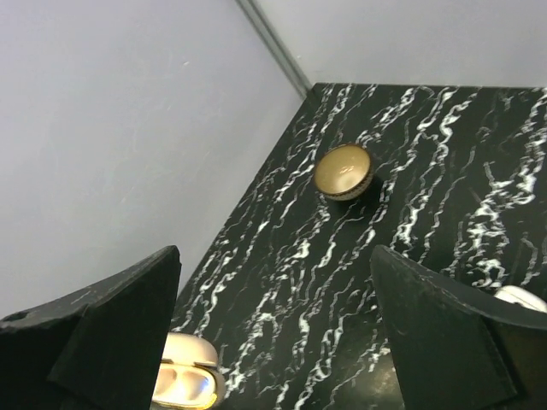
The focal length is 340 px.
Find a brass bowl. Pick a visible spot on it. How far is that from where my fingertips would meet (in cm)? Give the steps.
Where the fingertips would meet: at (272, 252), depth ~ 14.9 cm
Brass bowl: at (343, 175), depth ~ 61.3 cm
Ahead = object depth - fingertip depth = 61.3 - 14.9 = 46.4 cm
Right of the fingertips ~ 12.3 cm
Down from the fingertips ~ -8.0 cm
Straight-line distance = sqrt(ahead**2 + right**2 + down**2) = sqrt(46.4**2 + 12.3**2 + (-8.0)**2) = 48.7 cm
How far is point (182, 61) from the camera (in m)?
0.666
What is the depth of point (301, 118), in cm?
83.5
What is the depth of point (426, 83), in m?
0.670
